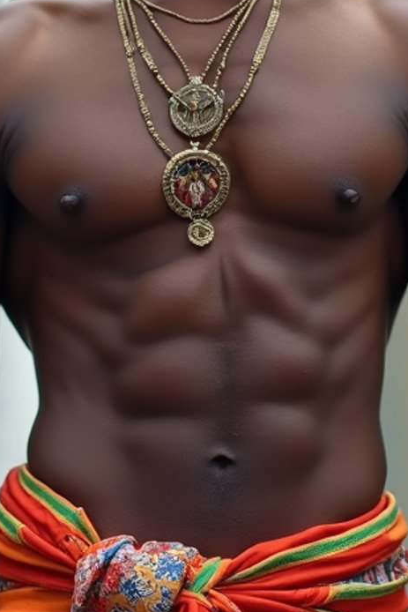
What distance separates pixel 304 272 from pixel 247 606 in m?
0.44

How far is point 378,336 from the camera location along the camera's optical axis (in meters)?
2.33

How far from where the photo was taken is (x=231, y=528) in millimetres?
2204

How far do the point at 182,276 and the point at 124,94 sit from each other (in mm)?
278

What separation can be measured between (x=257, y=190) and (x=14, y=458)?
693 centimetres

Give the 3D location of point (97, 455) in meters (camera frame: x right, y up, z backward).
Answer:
(-0.14, -0.20, -2.24)

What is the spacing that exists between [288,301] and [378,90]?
315mm

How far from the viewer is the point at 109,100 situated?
7.56 feet

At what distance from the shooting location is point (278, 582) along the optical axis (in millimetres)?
2157

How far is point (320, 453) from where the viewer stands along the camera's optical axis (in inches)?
88.1

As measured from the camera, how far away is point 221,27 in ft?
7.81

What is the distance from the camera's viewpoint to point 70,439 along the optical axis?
89.1 inches

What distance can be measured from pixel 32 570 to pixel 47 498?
0.10 metres

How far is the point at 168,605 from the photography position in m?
2.12

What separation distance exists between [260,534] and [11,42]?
29.7 inches

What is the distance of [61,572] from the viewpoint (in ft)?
7.25

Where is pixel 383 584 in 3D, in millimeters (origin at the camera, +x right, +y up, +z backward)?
(237, -365, -2251)

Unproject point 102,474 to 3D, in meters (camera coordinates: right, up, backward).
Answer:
(-0.13, -0.22, -2.23)
